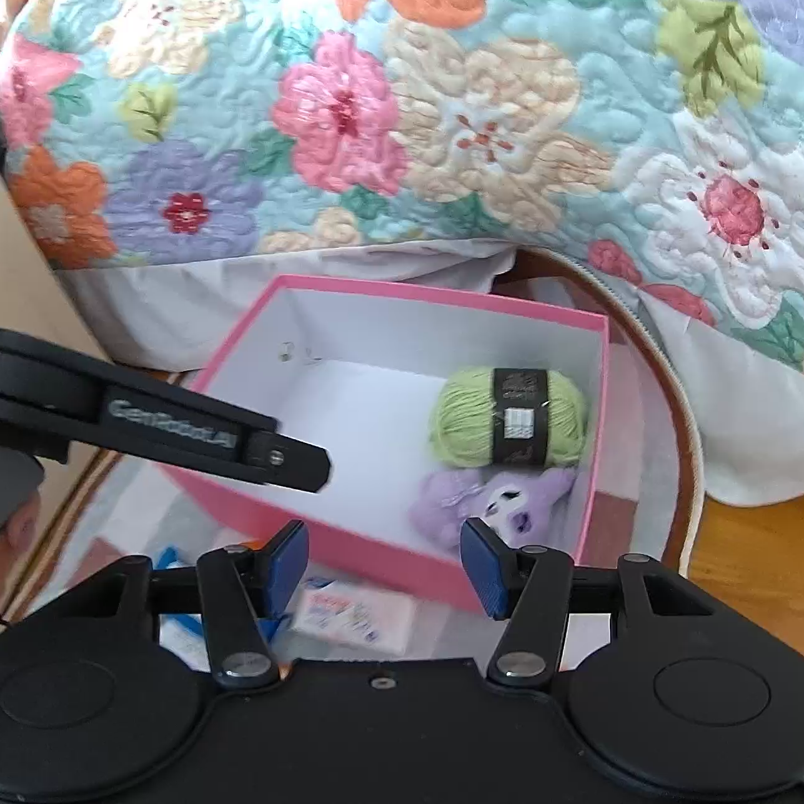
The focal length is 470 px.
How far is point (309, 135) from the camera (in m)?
0.352
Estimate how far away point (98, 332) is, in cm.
49.4
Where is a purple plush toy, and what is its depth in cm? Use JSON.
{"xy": [514, 503], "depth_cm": 31.2}
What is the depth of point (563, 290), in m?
0.367
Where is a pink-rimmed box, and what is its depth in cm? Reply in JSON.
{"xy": [351, 362], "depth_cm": 46.7}
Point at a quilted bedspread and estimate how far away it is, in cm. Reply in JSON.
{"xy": [698, 148], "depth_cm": 17.3}
